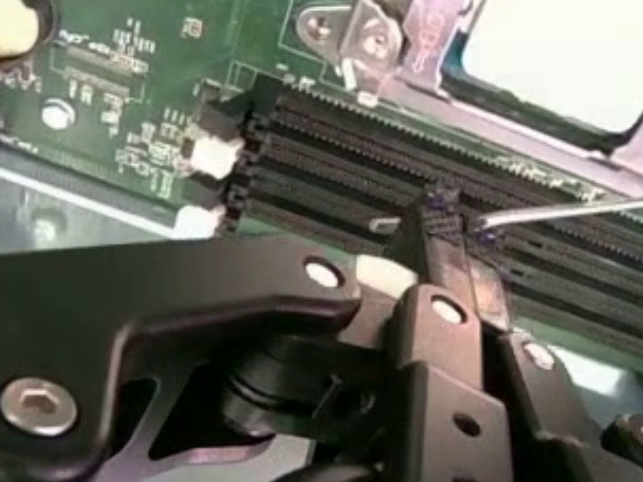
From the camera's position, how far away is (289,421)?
0.109 meters

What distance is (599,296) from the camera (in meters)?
0.210

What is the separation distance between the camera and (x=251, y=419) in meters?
0.108

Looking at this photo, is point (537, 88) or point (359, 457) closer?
point (359, 457)

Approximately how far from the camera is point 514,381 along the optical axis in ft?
0.372

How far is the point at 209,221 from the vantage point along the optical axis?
0.655ft

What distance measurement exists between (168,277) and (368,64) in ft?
0.311

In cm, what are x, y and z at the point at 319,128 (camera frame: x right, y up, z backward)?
(0.0, 2.5, -19.3)

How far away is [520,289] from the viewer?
213mm

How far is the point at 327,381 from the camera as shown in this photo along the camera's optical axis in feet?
0.358

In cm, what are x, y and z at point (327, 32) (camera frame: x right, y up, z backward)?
(0.2, 4.3, -17.9)

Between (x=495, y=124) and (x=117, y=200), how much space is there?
97 millimetres

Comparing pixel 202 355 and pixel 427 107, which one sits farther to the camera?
pixel 427 107

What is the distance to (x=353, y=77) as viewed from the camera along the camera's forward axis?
18.0 cm

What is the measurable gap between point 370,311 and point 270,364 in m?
0.020

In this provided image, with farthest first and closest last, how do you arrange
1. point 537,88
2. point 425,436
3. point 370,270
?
1. point 537,88
2. point 370,270
3. point 425,436

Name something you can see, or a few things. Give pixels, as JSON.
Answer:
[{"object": "thin wire locking lever", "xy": [591, 209]}]

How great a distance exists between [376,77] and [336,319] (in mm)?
84
